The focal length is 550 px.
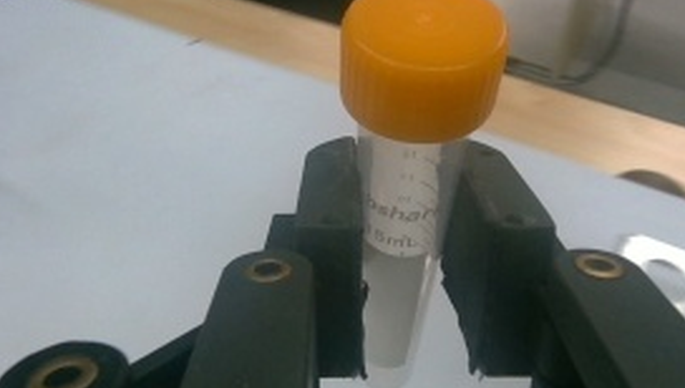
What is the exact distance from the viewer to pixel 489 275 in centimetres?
7.7

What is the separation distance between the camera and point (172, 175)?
333 mm

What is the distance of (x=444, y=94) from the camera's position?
0.064 m

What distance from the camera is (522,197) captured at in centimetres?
8.2

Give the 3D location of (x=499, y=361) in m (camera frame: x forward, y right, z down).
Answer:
(0.082, 0.024, 0.025)

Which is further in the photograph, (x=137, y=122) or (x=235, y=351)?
(x=137, y=122)

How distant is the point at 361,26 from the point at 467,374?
8.14 inches

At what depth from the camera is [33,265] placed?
0.287 meters

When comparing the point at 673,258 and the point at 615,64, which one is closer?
the point at 673,258

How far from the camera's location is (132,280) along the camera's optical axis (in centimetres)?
28.0

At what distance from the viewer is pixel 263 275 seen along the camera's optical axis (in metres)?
0.073

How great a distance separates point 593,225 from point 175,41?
0.336 m

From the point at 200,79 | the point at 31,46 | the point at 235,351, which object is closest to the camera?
the point at 235,351

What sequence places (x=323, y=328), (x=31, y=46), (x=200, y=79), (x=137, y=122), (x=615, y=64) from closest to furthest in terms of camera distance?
(x=323, y=328) < (x=137, y=122) < (x=200, y=79) < (x=31, y=46) < (x=615, y=64)

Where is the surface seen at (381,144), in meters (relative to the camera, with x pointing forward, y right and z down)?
(0.074, 0.005, -0.007)

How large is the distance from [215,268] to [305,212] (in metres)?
0.215

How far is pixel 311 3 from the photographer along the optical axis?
60.40 inches

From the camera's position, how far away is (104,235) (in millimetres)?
301

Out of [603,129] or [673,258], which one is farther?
[603,129]

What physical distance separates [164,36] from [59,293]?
243mm

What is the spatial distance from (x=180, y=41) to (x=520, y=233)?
0.415m

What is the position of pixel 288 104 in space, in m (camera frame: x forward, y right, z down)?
(0.379, -0.037, -0.062)

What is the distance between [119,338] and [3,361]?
0.165ft
